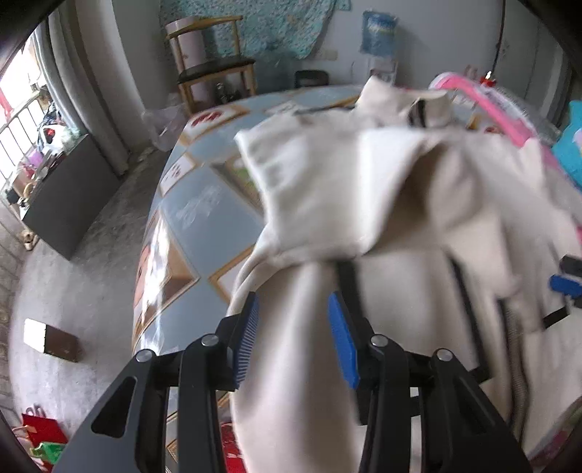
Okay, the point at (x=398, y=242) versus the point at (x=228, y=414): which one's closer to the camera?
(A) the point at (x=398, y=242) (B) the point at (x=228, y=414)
B
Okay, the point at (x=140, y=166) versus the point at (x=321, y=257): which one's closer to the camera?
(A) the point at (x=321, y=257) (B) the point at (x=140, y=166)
A
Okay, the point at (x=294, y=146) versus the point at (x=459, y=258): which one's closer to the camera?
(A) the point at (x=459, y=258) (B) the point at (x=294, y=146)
A
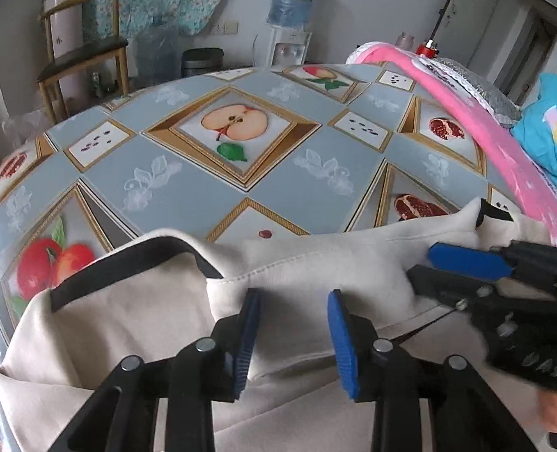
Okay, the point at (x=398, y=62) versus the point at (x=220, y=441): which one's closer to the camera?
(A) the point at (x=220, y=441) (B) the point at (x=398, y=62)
A
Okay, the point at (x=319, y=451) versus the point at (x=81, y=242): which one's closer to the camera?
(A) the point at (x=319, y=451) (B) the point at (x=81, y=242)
A
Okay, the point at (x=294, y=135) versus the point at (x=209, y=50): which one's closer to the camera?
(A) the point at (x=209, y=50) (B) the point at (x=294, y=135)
B
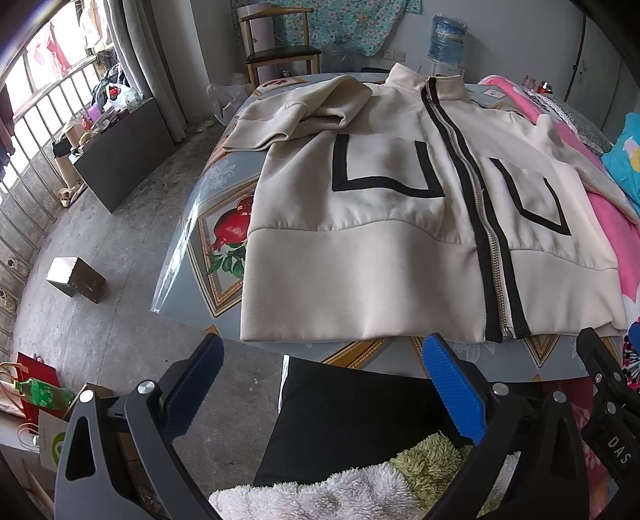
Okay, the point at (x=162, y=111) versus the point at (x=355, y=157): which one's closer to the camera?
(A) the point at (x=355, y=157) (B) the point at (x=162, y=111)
A
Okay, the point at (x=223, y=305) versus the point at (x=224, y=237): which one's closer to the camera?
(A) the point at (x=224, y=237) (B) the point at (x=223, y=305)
B
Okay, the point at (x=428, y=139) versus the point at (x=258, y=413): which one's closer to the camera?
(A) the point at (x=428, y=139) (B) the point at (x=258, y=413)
A
